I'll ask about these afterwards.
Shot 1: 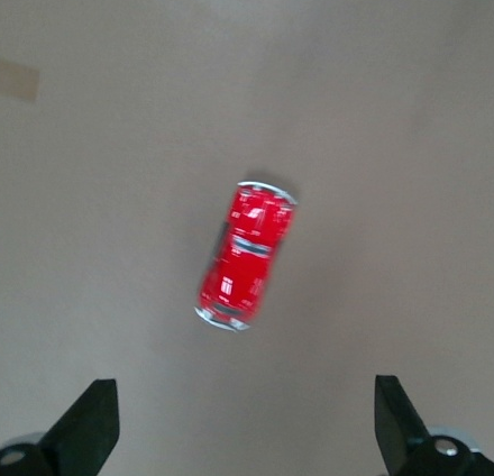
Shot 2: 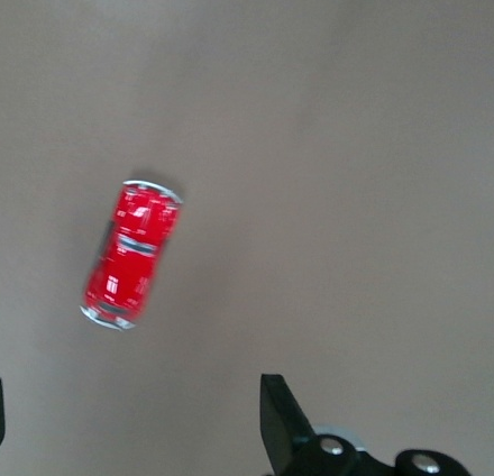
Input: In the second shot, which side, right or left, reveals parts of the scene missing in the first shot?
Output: right
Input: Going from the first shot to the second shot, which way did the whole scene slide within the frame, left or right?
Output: left
